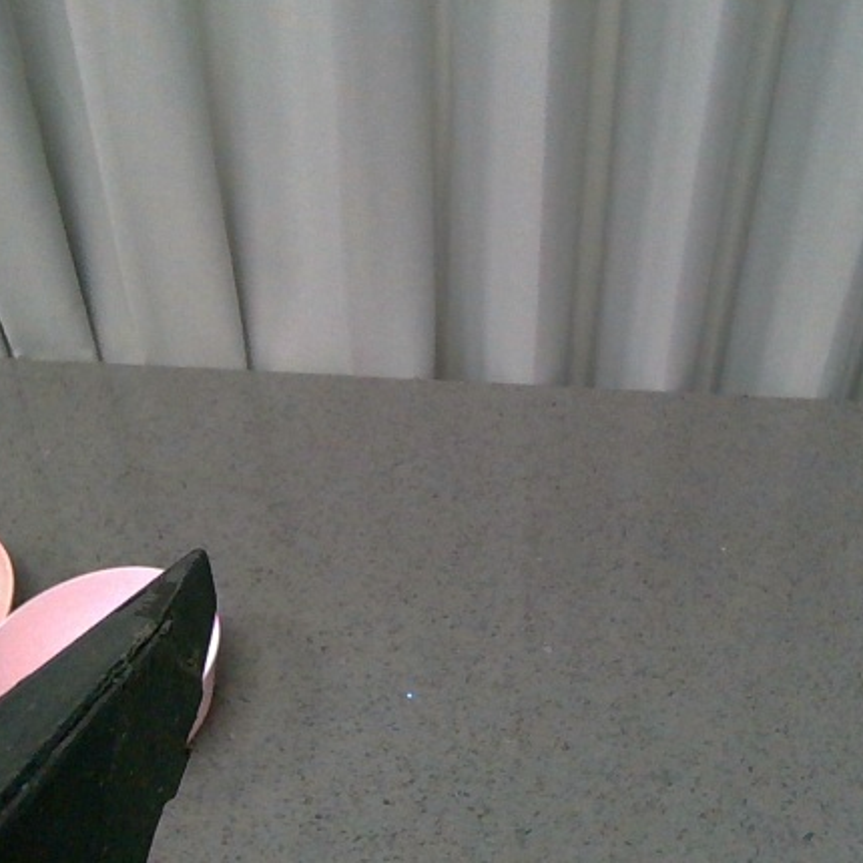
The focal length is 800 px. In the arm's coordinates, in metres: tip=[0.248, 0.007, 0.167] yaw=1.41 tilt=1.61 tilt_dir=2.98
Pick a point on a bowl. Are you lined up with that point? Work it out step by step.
Bowl: pixel (51, 621)
Where the gripper would land, going straight down: below the image
Gap right in the image ≈ -0.238 m
Gap up in the image ≈ 0.248 m
Image right, in the arm's axes = (cos(yaw), sin(yaw)) = (cos(1.41), sin(1.41)) = (0.160, 0.987)
Image up, in the arm's axes = (-sin(yaw), cos(yaw)) = (-0.987, 0.160)
Move = gap right × image right + gap up × image up = -0.238 × (0.160, 0.987) + 0.248 × (-0.987, 0.160) = (-0.283, -0.195) m
Goal = tip + move = (0.248, 0.007) + (-0.283, -0.195) = (-0.035, -0.188) m
Distance to move = √((-0.283)² + (-0.195)²) = 0.344 m
Lined up (within 0.02 m)? 0.344 ≥ 0.02, so no
